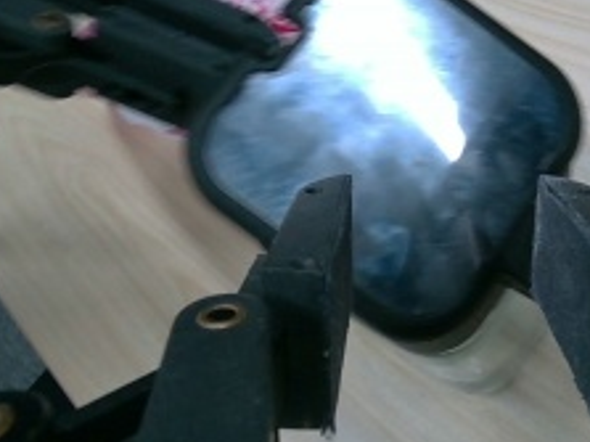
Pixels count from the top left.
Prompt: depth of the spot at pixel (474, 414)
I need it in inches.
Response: 7.7 in.

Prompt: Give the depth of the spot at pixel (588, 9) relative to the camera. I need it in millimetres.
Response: 241 mm.

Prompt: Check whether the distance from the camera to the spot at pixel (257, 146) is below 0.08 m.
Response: No.

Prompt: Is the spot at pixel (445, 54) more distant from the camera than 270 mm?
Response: No.

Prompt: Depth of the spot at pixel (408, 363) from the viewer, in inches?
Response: 8.4 in.

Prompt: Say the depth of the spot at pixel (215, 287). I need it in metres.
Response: 0.271 m.

